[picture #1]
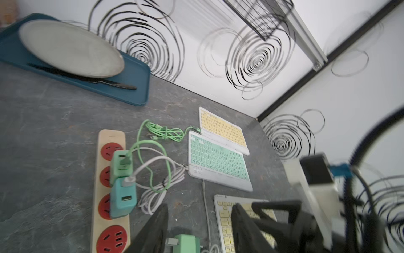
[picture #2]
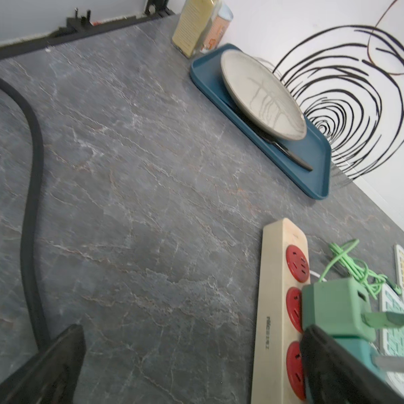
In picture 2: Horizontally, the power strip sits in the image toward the right.
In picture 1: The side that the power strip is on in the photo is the left.
